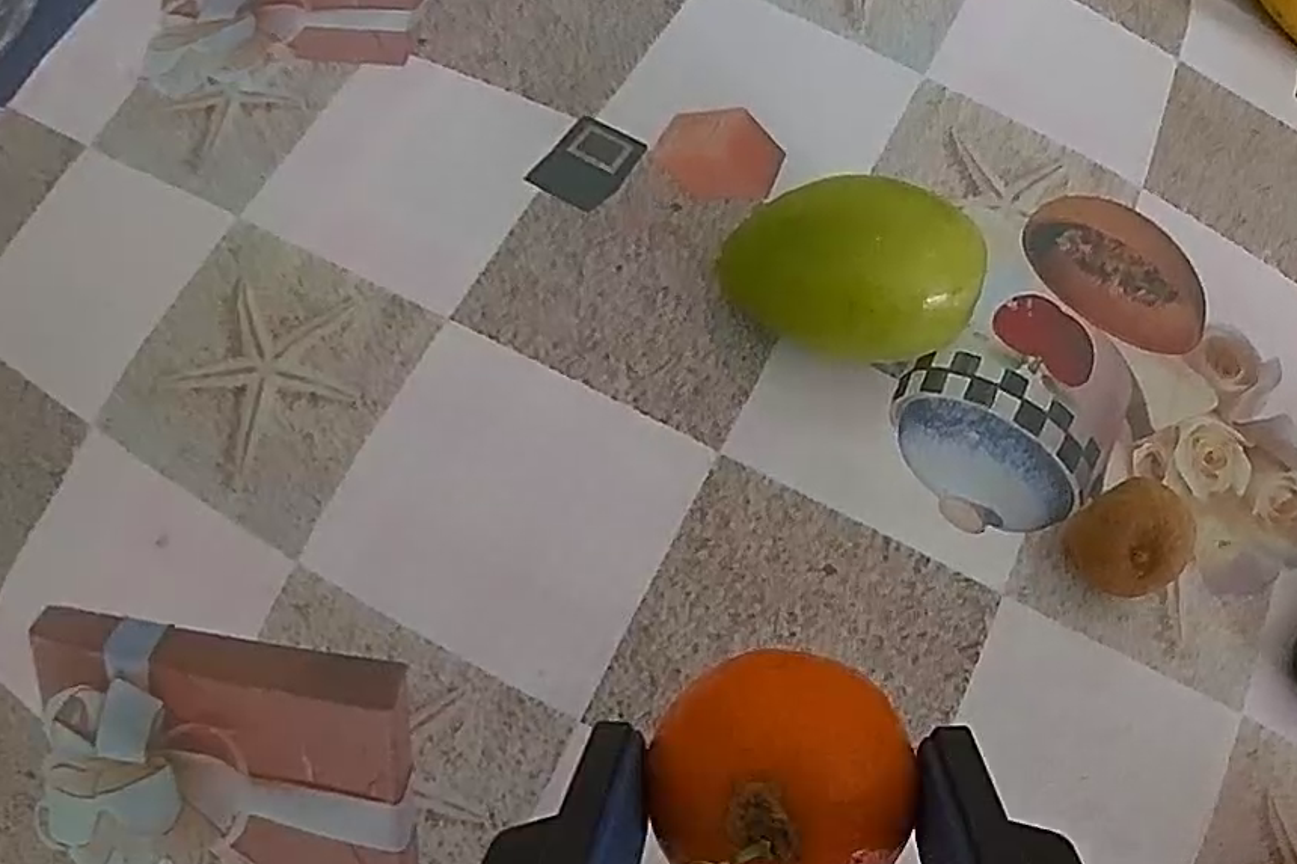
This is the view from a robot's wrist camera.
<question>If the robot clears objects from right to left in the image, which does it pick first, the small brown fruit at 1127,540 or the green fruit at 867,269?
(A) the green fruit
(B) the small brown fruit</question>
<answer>(B)</answer>
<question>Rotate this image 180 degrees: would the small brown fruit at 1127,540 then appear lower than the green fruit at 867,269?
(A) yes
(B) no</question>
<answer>(B)</answer>
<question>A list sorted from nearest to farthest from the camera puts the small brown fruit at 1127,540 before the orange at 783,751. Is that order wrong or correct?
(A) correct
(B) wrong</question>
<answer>(B)</answer>
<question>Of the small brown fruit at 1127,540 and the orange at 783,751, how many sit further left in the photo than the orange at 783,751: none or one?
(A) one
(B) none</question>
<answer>(B)</answer>
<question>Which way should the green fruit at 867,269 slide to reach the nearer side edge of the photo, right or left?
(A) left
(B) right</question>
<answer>(B)</answer>
